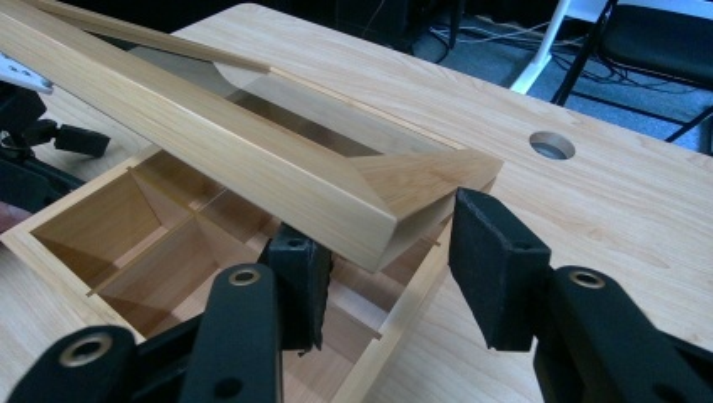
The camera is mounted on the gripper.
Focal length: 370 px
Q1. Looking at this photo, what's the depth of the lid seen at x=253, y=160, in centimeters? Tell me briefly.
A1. From where the picture was taken, the lid seen at x=253, y=160 is about 9.3 centimeters away.

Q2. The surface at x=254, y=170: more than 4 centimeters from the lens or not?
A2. Yes.

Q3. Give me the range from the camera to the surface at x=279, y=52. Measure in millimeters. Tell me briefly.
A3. The estimated depth of the surface at x=279, y=52 from the camera is 519 millimeters.

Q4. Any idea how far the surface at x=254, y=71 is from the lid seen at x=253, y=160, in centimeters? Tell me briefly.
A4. Going straight from the surface at x=254, y=71 to the lid seen at x=253, y=160 covers 26.8 centimeters.

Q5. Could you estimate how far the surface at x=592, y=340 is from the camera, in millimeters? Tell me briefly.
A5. The z-distance from the camera to the surface at x=592, y=340 is 55 millimeters.

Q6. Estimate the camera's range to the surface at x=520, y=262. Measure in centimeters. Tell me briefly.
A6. The distance from the camera to the surface at x=520, y=262 is 7.4 centimeters.

